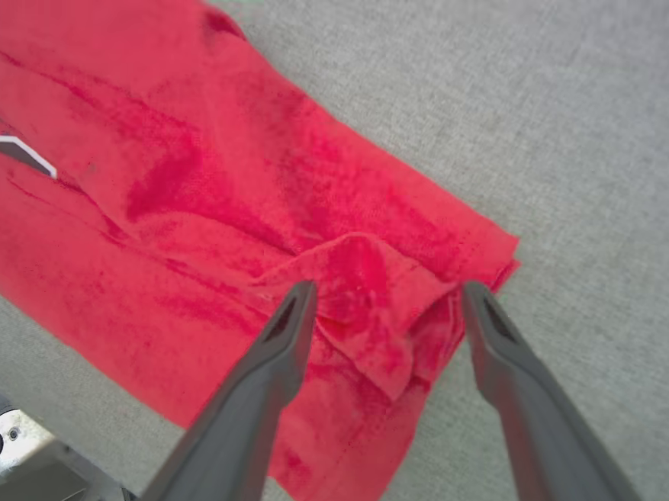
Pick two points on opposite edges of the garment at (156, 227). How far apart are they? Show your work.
Actual size ≈ 14.0 cm
Endpoints: (69, 345), (273, 69)
Size in pixels = sqrt((273 - 69)^2 + (345 - 69)^2) = 343 px
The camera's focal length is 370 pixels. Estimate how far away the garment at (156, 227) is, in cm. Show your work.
Distance = focal length * actual size / size in pixels = 370 * 14.0 / 343 = 15.1 cm
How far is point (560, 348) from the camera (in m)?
0.146
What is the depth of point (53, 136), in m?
0.152
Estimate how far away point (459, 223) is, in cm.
14.3
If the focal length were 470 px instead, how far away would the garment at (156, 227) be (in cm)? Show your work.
Distance = focal length * actual size / size in pixels = 470 * 14.0 / 343 = 19.2 cm
